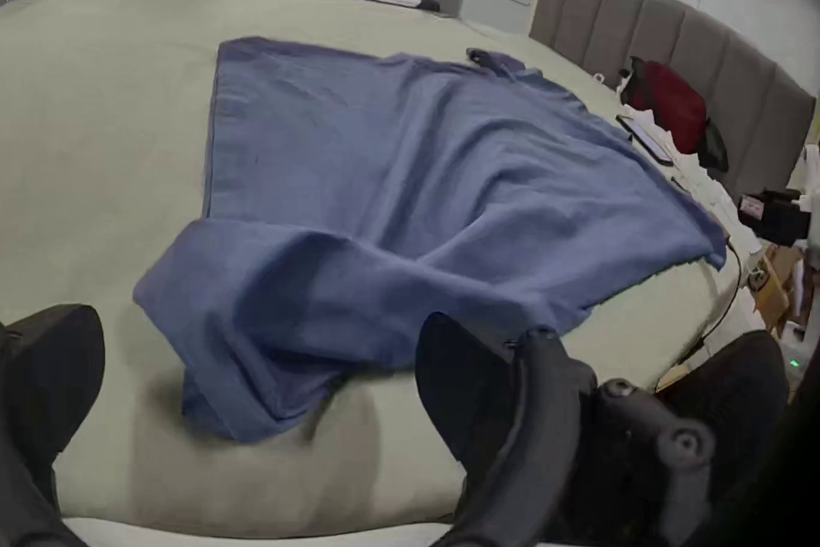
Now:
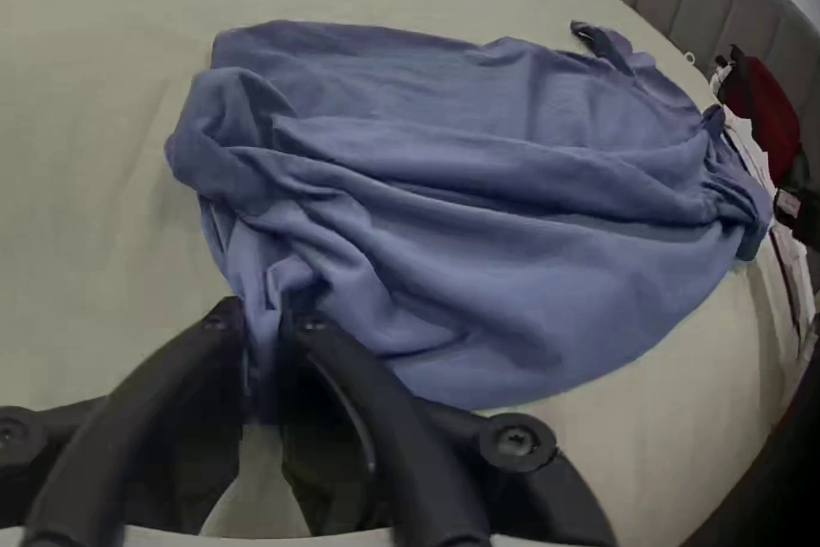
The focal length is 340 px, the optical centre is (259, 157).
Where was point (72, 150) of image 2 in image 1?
[136, 84]
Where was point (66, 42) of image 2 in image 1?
[109, 43]
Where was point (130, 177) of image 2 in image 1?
[175, 93]
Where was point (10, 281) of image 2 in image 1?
[107, 127]
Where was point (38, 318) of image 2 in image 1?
[128, 136]
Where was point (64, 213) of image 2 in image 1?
[138, 104]
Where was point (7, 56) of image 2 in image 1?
[61, 47]
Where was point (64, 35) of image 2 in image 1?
[105, 39]
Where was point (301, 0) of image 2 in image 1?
[266, 33]
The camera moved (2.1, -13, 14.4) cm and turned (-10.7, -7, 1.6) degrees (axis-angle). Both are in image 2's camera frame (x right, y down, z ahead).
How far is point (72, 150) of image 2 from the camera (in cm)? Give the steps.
Same point in image 1: (136, 84)
Lens distortion: too large to triangulate
Estimated depth ≈ 18.3 cm
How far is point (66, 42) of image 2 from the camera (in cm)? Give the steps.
Same point in image 1: (109, 43)
Lens distortion: too large to triangulate
Estimated depth ≈ 29.3 cm
